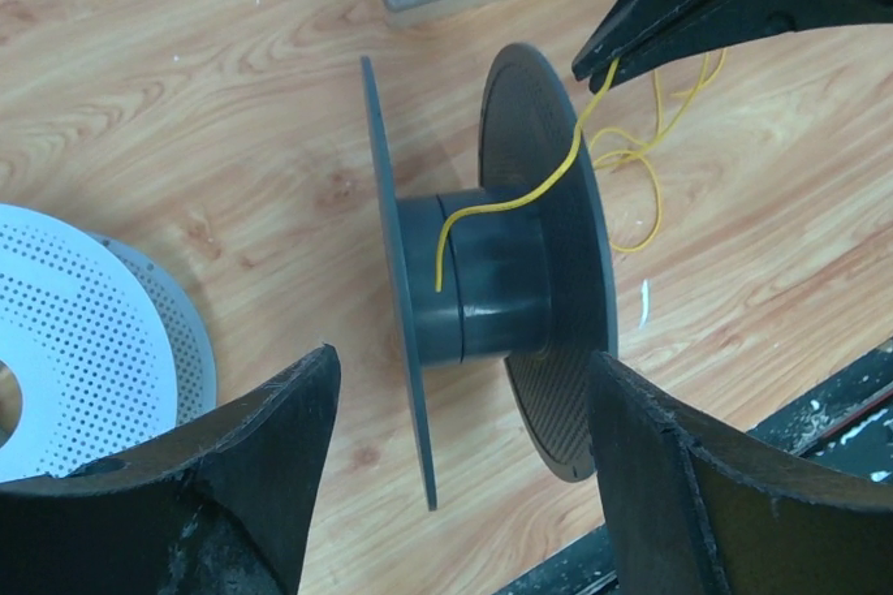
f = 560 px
As seen in the photo, from the gripper the white spool at column 20, row 292 is off to the left.
As viewed by the camera, the black spool at column 522, row 309 sits, relative to the gripper fingers, on the right.
